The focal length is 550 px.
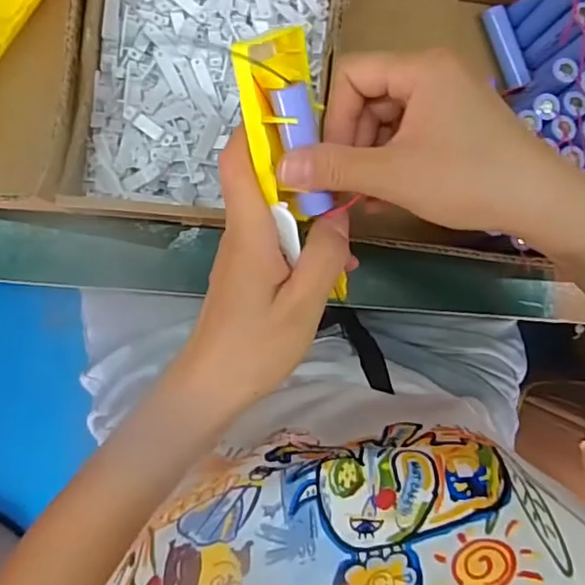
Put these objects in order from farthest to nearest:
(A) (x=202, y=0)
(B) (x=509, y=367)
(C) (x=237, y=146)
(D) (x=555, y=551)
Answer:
1. (B) (x=509, y=367)
2. (A) (x=202, y=0)
3. (C) (x=237, y=146)
4. (D) (x=555, y=551)

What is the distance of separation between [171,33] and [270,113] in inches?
7.06

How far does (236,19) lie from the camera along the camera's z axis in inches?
15.04

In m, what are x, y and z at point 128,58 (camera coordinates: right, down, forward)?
(-0.115, -0.166, 0.373)

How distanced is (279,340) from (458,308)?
0.730ft

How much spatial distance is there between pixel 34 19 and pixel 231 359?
281 mm

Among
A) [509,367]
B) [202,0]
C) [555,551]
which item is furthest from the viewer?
[509,367]

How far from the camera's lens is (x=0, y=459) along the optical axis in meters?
1.188

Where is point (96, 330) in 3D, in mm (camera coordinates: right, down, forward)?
(-208, 36, 609)

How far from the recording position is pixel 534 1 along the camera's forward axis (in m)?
0.388

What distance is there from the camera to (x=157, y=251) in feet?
1.367

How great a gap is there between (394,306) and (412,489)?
0.204 m

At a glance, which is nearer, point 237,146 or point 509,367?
point 237,146

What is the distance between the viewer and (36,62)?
0.376m

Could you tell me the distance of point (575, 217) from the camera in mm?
227

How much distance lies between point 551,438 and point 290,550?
0.692 meters

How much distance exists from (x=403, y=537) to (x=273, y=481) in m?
0.063

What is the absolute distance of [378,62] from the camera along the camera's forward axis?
0.790ft

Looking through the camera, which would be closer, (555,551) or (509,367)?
(555,551)

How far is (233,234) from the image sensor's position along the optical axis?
269 mm

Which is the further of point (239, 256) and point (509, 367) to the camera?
point (509, 367)

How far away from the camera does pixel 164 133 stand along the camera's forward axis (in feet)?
1.213

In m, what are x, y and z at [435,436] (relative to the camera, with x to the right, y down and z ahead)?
(0.075, 0.073, 0.303)
